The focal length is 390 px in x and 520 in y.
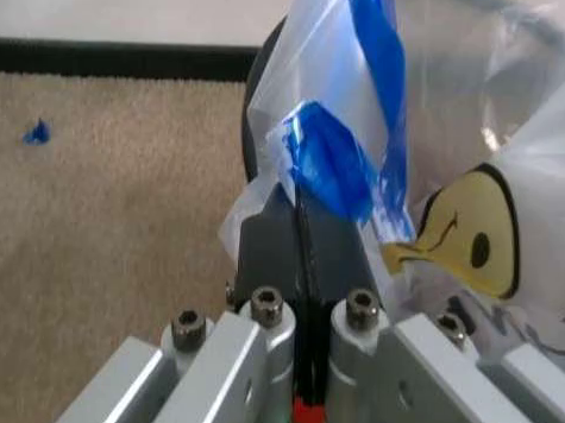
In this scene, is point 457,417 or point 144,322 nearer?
point 457,417

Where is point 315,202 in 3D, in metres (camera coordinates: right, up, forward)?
(0.011, 0.002, 0.132)

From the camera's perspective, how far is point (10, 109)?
568 mm

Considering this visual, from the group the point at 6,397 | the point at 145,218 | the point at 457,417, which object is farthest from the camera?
the point at 145,218

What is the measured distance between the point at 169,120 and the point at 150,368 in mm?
523

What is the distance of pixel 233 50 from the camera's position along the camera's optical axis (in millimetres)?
565

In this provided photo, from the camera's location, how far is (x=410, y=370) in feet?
0.245

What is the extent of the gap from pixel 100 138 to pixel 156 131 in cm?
8.3

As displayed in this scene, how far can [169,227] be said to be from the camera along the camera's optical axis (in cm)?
48.8

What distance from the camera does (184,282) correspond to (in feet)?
1.502

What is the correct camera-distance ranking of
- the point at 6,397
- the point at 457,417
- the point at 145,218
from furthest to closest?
the point at 145,218 > the point at 6,397 > the point at 457,417

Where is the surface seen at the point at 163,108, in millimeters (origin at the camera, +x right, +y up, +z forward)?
(-180, 116, 573)

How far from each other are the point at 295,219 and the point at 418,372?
63 millimetres

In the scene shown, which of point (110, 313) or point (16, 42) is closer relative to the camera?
point (110, 313)

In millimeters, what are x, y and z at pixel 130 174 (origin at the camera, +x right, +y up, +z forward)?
(-210, 39, 522)

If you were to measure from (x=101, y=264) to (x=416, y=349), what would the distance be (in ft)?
1.515

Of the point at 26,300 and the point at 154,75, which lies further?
the point at 154,75

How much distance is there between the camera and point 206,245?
480 millimetres

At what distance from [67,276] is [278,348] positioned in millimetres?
449

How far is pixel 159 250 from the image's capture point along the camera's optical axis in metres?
0.475

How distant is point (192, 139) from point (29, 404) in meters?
0.311

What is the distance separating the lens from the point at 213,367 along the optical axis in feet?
0.237

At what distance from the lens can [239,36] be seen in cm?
55.4
